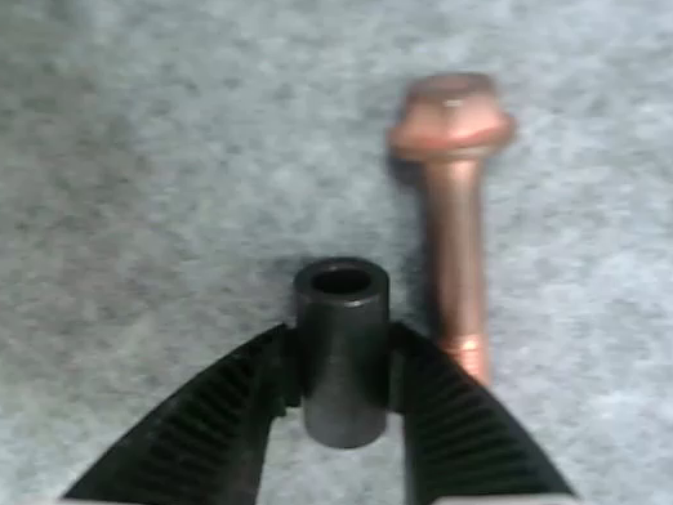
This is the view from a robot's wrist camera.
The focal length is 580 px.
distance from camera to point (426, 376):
0.108m
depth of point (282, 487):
0.157m
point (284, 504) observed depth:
0.160m
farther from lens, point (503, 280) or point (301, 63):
Point (503, 280)
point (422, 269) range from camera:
0.121m
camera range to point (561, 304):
0.124m
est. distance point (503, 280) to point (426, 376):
0.028m
